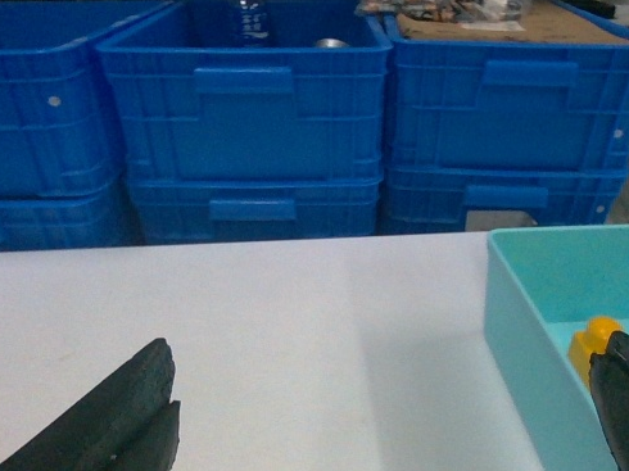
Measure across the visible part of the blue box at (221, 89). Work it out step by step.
Actual span ≈ 29.3 cm
Endpoints: (114, 89), (383, 89)
Span in the image = 383 − 114 = 269 px
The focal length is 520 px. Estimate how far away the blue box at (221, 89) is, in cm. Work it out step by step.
Distance = focal length × actual span ÷ span in the image = 520 × 29.3 ÷ 269 = 56.6 cm
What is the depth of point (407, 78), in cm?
60.9
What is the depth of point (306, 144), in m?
0.603
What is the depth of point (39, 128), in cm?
53.4
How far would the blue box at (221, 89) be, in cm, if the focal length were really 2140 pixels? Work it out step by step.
Distance = focal length × actual span ÷ span in the image = 2140 × 29.3 ÷ 269 = 233.1 cm
